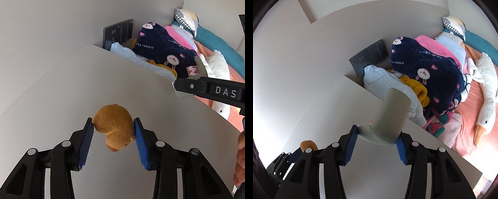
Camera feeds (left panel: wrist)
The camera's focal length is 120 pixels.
Between point (70,27) and point (151,145), which is at greater depth?
Answer: point (70,27)
Between the small brown plush toy at (113,127) and point (37,90), which is nearer the lens?
Answer: small brown plush toy at (113,127)
Distance of the grey tabletop at (113,183) from the lens in cm?
Answer: 12.5
Find the distance between the grey tabletop at (113,183) and the small brown plush toy at (113,127). Report lengths in cm.
Answer: 8.9
What's the difference between how far point (181,57) is and how far point (46,119) is from the camera in cm?
Answer: 20.3
how far apart point (37,90) and point (46,119)
Report lengths in cm.
Answer: 7.1
